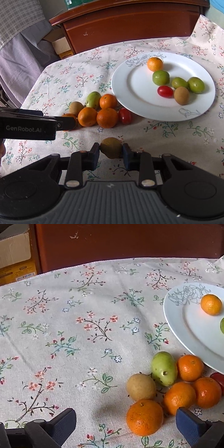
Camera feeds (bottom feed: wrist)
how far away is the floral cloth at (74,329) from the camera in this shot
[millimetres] 238
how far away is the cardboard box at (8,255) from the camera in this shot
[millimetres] 332
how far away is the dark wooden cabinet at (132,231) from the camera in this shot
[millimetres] 289
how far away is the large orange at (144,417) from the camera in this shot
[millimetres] 154
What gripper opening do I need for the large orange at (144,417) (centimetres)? 3
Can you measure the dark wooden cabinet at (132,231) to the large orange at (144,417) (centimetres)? 31
